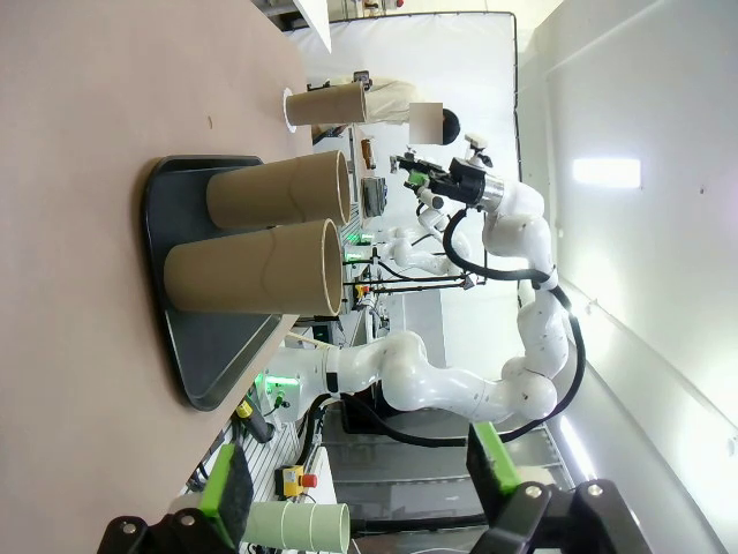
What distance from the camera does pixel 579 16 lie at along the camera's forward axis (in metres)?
2.772

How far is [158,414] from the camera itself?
334mm

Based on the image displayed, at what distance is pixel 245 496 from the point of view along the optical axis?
11.5cm

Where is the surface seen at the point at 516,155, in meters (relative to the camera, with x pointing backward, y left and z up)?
(-3.910, -1.560, 1.331)

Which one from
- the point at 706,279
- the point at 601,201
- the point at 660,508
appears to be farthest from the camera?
the point at 601,201

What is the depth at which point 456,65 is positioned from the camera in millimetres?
3709

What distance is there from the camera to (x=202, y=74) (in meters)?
0.432

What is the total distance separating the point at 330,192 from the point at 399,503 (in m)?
2.964

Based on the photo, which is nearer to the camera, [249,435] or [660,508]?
[249,435]

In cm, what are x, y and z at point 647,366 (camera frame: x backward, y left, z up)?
(-222.3, -183.6, -51.4)

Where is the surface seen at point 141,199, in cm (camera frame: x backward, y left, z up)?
(-32.7, 19.4, 7.7)

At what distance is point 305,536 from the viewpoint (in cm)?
56.3

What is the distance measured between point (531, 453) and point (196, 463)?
137.96 inches

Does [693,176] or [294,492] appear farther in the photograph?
[693,176]

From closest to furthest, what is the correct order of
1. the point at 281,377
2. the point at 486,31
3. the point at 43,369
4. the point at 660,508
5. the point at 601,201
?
the point at 43,369 → the point at 281,377 → the point at 660,508 → the point at 601,201 → the point at 486,31

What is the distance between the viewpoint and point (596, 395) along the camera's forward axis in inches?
113.75

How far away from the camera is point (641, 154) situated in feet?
7.352

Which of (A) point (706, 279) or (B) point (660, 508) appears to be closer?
(A) point (706, 279)

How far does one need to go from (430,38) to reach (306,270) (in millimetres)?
4204

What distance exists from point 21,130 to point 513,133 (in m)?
4.315

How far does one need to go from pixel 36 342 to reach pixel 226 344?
11.23 inches

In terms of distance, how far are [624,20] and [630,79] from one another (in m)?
0.462

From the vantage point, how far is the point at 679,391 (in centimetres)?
186.1
